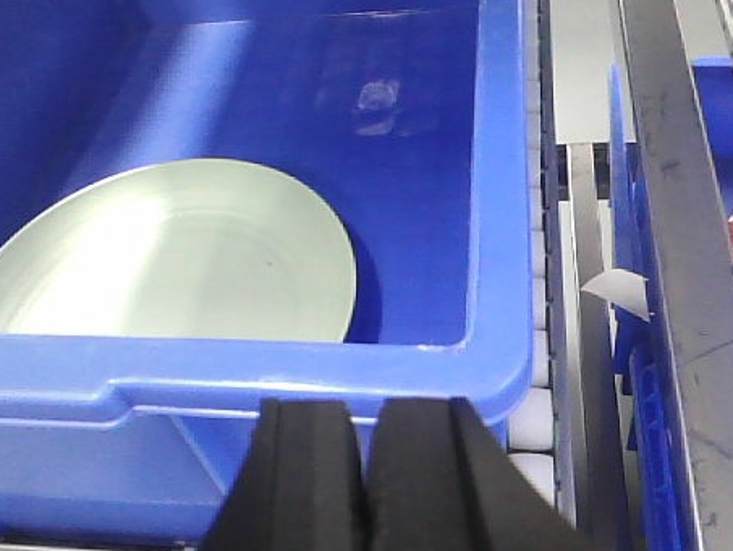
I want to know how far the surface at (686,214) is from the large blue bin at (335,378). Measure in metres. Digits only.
0.287

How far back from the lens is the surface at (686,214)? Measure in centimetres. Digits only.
43.8

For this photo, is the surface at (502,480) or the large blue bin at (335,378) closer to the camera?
surface at (502,480)

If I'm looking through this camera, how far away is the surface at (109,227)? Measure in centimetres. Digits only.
50.2

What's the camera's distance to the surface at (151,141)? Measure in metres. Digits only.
0.581

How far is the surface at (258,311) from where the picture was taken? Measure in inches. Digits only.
17.4

